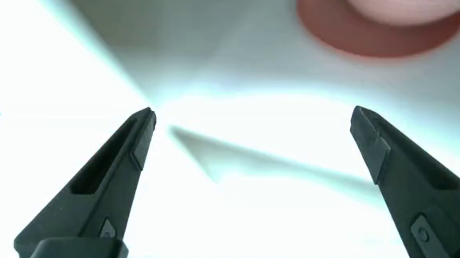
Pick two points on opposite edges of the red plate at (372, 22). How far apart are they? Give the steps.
Real size ≈ 15.1 cm
Opposite edges: (296, 4), (448, 40)
Size in pixels = √((448 − 296)² + (40 − 4)²) = 156 px
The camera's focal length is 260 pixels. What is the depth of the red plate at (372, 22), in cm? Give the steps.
Distance from the camera = focal length × real size / size in pixels = 260 × 15.1 / 156 = 25.2 cm
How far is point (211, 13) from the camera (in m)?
0.31
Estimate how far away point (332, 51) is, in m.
0.26
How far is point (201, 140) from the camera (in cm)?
25.7
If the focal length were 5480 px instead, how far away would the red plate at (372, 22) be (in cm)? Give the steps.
Distance from the camera = focal length × real size / size in pixels = 5480 × 15.1 / 156 = 530.4 cm
